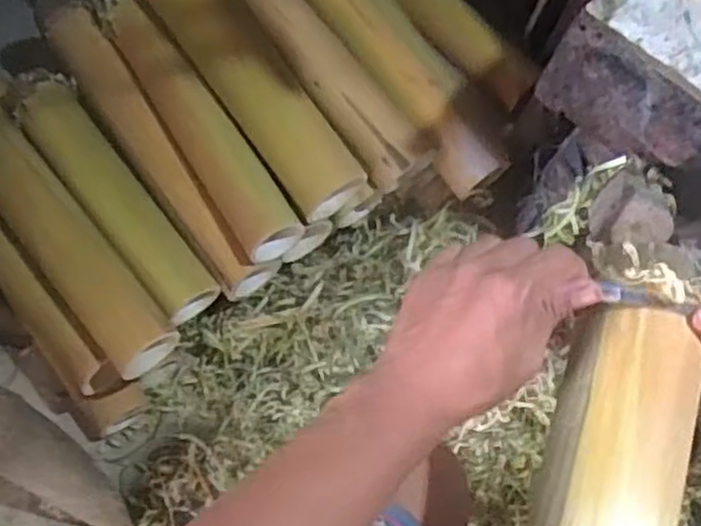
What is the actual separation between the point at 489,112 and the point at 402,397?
2.140 feet

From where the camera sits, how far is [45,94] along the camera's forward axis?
85.7 cm

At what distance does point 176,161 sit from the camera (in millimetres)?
849

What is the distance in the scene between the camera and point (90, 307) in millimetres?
778

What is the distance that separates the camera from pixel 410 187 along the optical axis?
90.7cm

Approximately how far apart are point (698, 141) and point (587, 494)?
0.304 meters

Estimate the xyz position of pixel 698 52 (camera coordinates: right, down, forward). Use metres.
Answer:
(0.244, -0.147, 0.542)

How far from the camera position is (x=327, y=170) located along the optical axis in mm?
798

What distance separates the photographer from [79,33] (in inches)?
34.79

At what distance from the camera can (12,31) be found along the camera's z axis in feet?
4.125

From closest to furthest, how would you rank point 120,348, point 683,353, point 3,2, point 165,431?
1. point 683,353
2. point 120,348
3. point 165,431
4. point 3,2

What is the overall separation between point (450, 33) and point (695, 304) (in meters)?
0.639

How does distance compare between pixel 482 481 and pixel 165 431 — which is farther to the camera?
pixel 165 431

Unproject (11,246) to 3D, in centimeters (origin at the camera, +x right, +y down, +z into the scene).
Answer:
(-39.3, -1.9, 84.8)

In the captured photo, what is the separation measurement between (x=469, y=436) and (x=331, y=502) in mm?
483

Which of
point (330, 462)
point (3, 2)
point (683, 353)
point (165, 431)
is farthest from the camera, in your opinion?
point (3, 2)

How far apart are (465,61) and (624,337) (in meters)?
0.625

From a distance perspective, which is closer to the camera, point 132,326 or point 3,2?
point 132,326

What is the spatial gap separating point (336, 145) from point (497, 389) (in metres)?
0.457

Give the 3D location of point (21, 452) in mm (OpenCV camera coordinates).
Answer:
(-334, 192, 736)

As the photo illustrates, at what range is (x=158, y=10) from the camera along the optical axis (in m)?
0.836

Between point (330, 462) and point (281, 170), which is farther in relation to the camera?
point (281, 170)

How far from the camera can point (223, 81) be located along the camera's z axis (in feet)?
2.674
